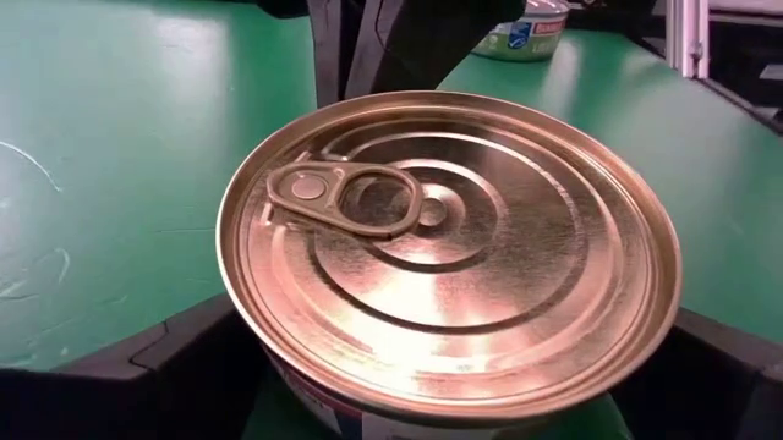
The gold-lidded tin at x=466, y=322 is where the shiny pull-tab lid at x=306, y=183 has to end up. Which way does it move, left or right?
right

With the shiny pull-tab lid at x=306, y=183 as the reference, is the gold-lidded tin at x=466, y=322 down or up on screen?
down

